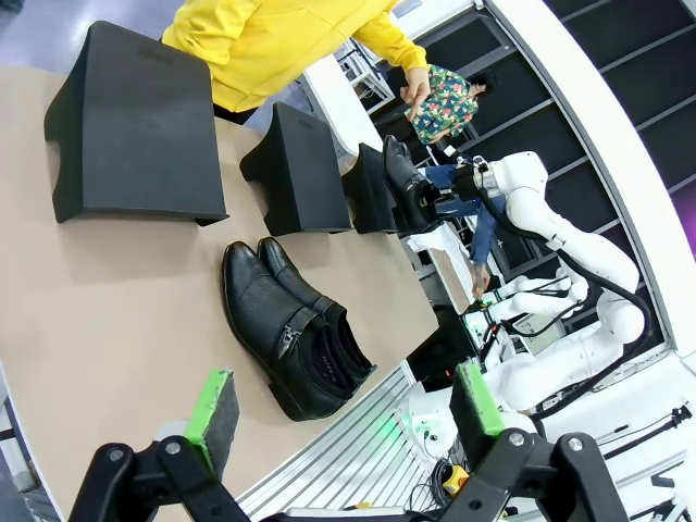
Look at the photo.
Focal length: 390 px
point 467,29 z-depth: 4.9 m.
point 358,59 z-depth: 4.4 m.
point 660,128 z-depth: 3.5 m.
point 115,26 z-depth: 0.4 m.
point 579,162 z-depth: 4.3 m.
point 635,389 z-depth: 3.6 m.
